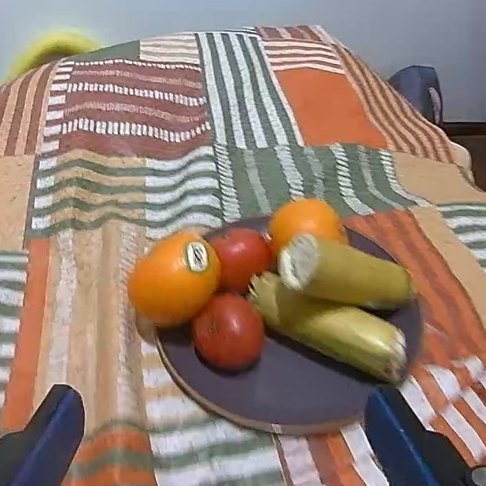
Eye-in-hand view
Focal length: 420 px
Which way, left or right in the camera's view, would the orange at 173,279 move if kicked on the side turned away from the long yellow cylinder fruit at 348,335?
right
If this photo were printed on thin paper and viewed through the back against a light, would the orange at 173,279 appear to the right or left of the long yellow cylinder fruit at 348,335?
right
